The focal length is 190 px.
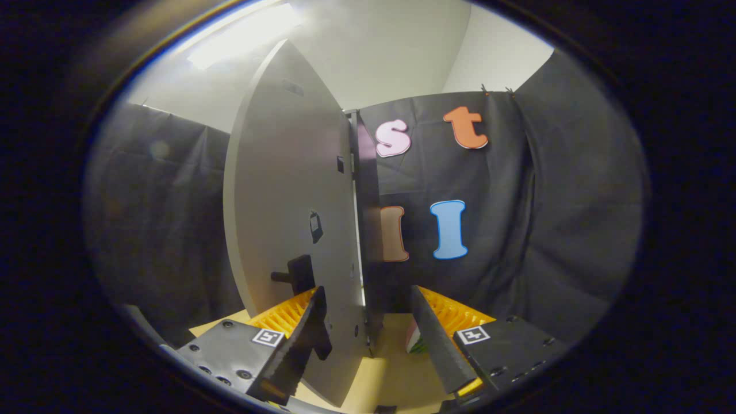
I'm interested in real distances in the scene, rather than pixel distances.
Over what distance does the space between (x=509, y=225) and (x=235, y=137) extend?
0.90 m

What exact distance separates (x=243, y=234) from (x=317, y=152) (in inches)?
7.89

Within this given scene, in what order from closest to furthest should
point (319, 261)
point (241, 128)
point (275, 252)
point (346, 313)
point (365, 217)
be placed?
point (241, 128) < point (275, 252) < point (319, 261) < point (346, 313) < point (365, 217)

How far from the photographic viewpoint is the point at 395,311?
0.86m

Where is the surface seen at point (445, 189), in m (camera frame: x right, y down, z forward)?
(0.305, -0.120, 0.742)

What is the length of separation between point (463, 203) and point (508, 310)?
68.4 centimetres

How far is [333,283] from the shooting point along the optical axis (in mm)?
300

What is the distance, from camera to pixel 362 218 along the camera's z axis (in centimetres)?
43.7

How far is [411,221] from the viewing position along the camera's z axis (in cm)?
80.5

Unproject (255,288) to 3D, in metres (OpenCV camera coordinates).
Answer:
(-0.105, 0.075, 0.131)

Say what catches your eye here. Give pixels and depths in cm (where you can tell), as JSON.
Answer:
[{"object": "dark handle", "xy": [299, 275]}, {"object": "cabinet door", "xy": [287, 218], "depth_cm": 19.8}, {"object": "pale tabletop", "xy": [391, 368]}]

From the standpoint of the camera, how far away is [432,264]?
790 millimetres

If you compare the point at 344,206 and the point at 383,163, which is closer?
the point at 344,206

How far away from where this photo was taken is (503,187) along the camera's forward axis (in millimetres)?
649

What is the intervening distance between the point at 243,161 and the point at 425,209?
73.1 cm

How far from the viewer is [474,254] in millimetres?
722

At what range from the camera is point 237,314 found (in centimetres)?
70.6

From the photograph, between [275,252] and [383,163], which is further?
[383,163]
